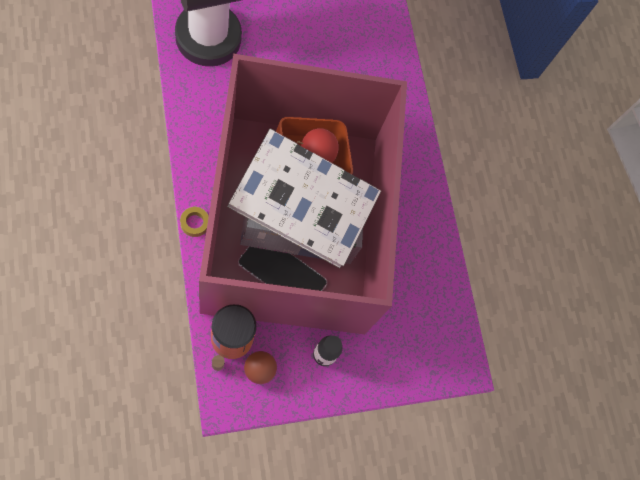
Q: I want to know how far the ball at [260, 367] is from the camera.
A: 1.34m.
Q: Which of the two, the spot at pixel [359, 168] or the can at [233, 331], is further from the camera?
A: The spot at pixel [359, 168].
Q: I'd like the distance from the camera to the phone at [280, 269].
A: 1.44m.
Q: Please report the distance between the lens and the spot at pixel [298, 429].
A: 2.12m.
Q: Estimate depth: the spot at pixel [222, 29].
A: 1.50m.
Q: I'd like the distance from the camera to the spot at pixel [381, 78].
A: 1.36m.
